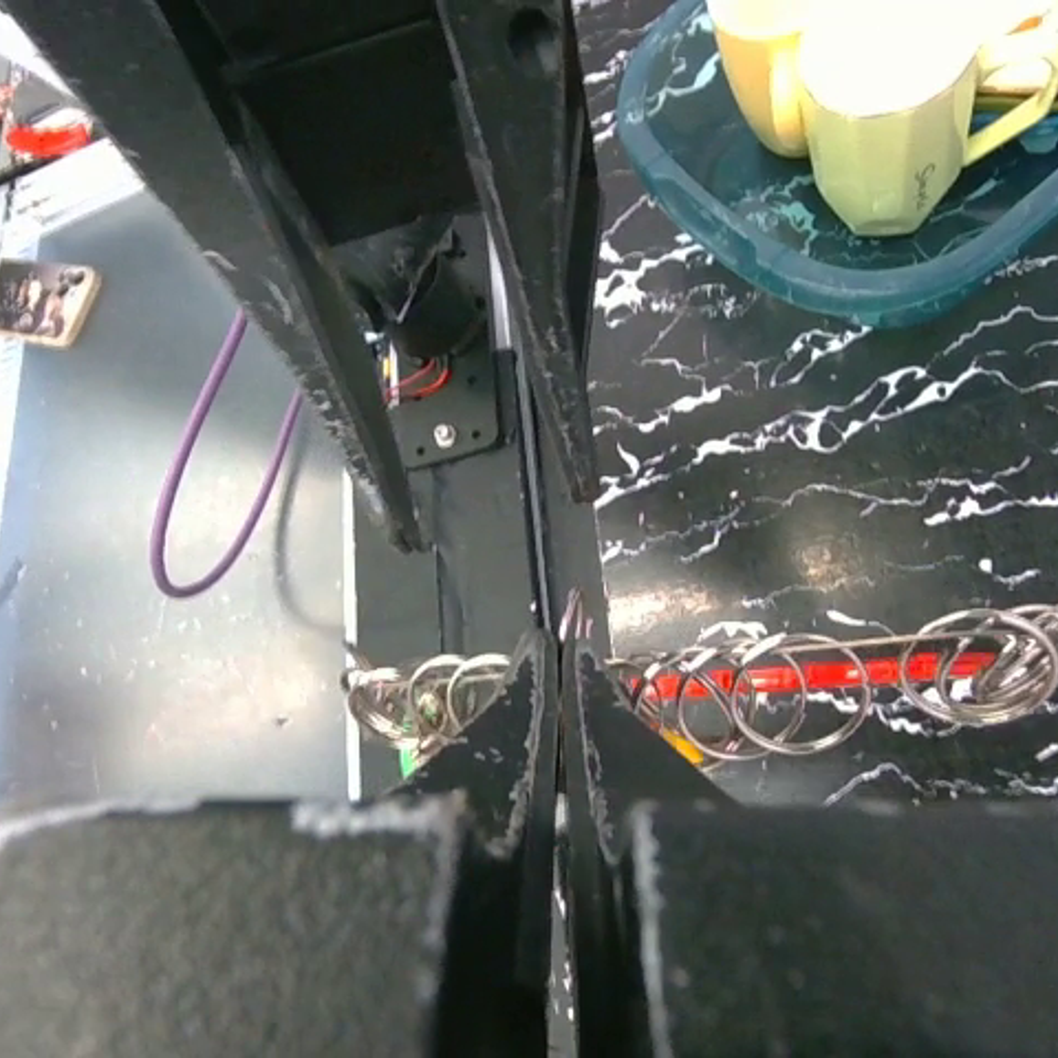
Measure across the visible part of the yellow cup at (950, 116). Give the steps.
Actual span ≈ 11.7 cm
Edges: (806, 123), (1048, 112)
Span in the image = √((1048 − 806)² + (123 − 112)²) = 242 px
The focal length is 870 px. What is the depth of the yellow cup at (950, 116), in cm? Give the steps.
Depth = focal length × actual span / span in the image = 870 × 11.7 / 242 = 42.1 cm
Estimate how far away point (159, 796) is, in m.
0.560
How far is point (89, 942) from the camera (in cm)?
3.1
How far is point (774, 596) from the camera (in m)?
0.456
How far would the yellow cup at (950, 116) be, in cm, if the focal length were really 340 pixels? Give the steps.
Depth = focal length × actual span / span in the image = 340 × 11.7 / 242 = 16.4 cm
